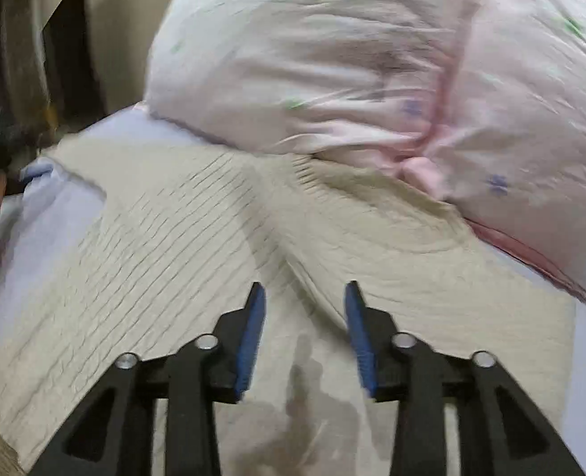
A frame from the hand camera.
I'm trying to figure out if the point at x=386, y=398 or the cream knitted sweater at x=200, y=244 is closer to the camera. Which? point at x=386, y=398
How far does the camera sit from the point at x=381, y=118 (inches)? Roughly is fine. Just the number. 10
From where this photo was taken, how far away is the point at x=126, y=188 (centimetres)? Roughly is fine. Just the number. 27
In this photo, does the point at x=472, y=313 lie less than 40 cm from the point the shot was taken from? yes
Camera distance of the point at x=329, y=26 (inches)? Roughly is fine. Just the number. 9
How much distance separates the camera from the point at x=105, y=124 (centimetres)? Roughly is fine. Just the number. 44
